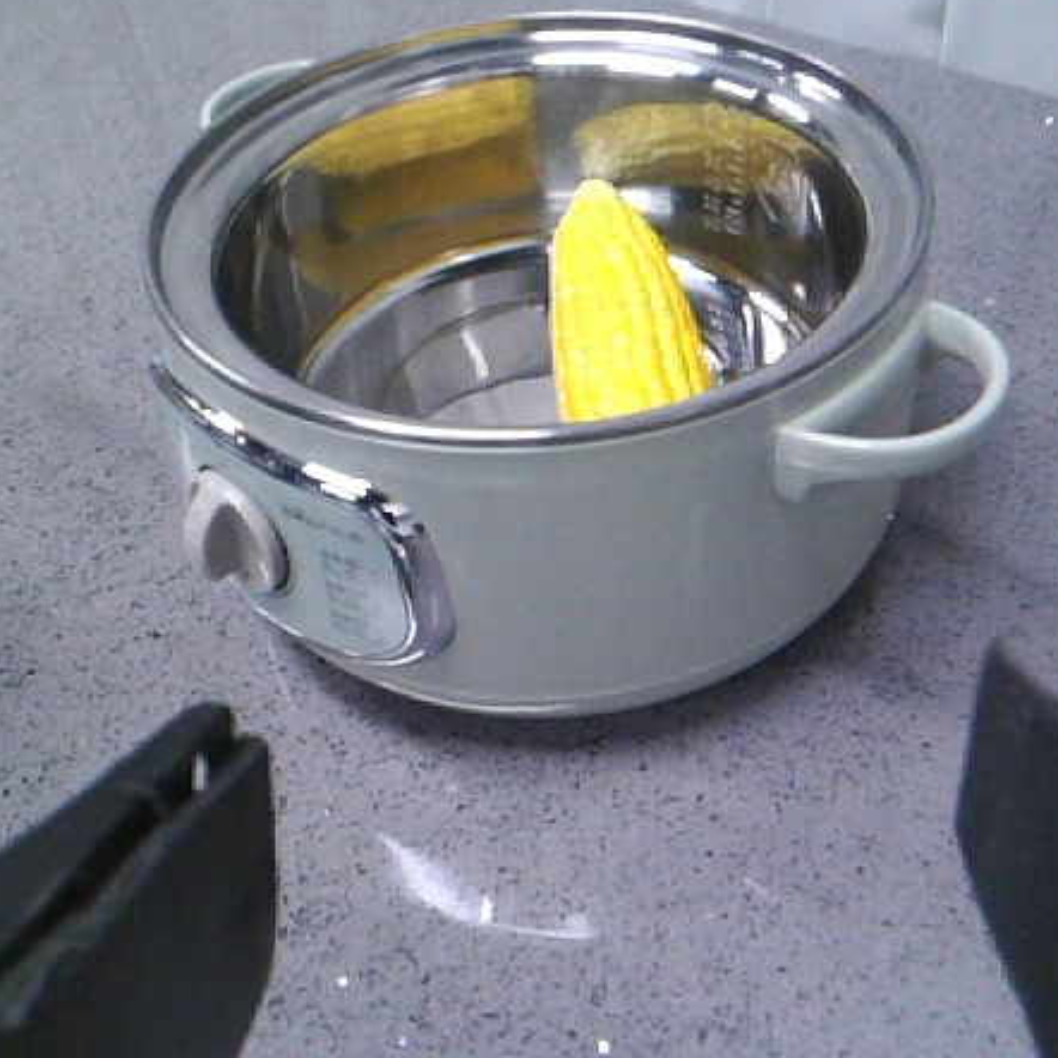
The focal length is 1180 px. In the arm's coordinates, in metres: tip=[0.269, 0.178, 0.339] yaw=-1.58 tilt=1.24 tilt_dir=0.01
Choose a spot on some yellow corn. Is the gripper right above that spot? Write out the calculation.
Yellow corn: pixel (611, 312)
Going straight down, the gripper lands: below the image
Offset right in the image ~ -0.003 m
Offset up in the image ~ 0.254 m
Image right, in the arm's axes = (cos(yaw), sin(yaw)) = (cos(-1.58), sin(-1.58)) = (-0.009, -1.000)
Image up, in the arm's axes = (-sin(yaw), cos(yaw)) = (1.000, -0.009)
Move = offset right * image right + offset up * image up = -0.003 * (-0.009, -1.000) + 0.254 * (1.000, -0.009) = (0.254, 0.001) m
Target = tip + move = (0.269, 0.178) + (0.254, 0.001) = (0.523, 0.179) m
Length of the move = sqrt(0.254**2 + 0.001**2) = 0.254 m
Lined up (within 0.02 m)? 0.254 >= 0.02, so no
